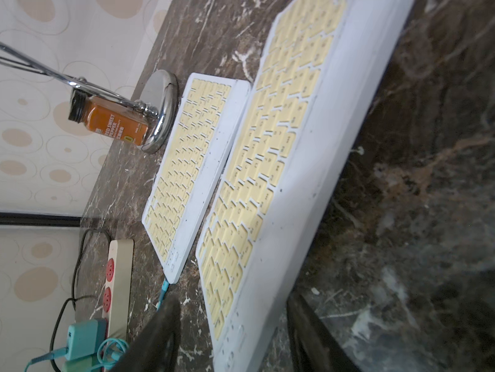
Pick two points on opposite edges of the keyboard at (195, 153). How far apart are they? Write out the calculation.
Actual size ≈ 24.4 cm
Edge pixels: (160, 260), (221, 77)
Size in the image = √((221 - 160)² + (260 - 77)²) = 193 px
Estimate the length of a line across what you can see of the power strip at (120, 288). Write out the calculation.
Actual size ≈ 4.4 cm
Edge pixels: (105, 287), (130, 289)
Size in the image = √((130 - 105)² + (289 - 287)²) = 25 px
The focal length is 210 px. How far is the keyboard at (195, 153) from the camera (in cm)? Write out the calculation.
Depth = focal length · actual size / size in the image = 210 · 24.4 / 193 = 26.5 cm
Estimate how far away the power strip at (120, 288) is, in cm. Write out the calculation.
Depth = focal length · actual size / size in the image = 210 · 4.4 / 25 = 37.0 cm
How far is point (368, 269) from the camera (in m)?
0.123
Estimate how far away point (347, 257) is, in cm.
13.1
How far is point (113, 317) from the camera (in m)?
0.340
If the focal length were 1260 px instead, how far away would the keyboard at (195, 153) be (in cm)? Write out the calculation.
Depth = focal length · actual size / size in the image = 1260 · 24.4 / 193 = 159.3 cm
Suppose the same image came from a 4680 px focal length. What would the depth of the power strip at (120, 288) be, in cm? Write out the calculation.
Depth = focal length · actual size / size in the image = 4680 · 4.4 / 25 = 823.7 cm
